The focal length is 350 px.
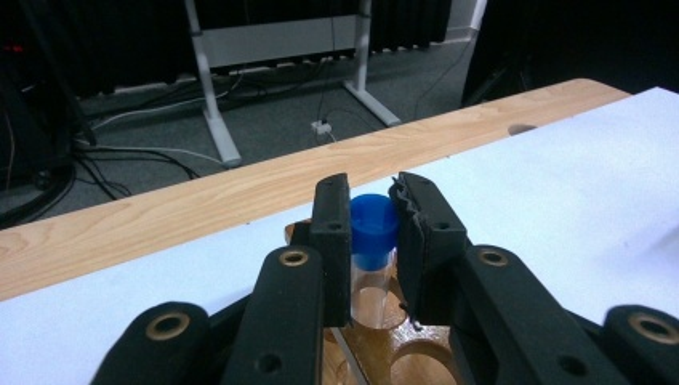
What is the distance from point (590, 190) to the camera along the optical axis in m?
0.307

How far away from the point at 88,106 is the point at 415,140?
5.921 ft

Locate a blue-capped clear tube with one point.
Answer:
(372, 235)

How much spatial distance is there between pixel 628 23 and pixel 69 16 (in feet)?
6.731

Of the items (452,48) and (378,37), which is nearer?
(378,37)

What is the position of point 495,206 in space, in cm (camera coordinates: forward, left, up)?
(28.5, -13.0, -1.1)

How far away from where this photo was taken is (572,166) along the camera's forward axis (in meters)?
0.335

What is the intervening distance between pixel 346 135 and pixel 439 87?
29.16 inches

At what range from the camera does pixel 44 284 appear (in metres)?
0.234

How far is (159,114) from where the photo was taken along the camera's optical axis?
162.6 cm

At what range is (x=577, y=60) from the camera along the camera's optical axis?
1125 mm

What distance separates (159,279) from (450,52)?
2.535m

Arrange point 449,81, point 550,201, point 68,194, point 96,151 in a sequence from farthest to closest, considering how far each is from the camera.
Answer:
point 449,81 → point 96,151 → point 68,194 → point 550,201

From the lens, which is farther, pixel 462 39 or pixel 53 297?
pixel 462 39

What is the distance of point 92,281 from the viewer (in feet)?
0.724

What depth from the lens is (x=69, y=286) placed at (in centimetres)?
21.9

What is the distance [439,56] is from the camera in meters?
2.288

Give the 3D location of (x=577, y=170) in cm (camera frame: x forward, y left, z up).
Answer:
(32.9, -22.8, 2.1)

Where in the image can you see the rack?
(377, 313)
